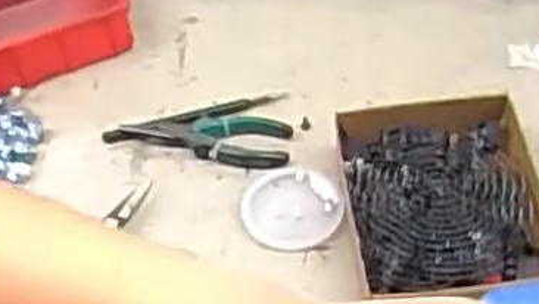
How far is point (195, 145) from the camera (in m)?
0.834
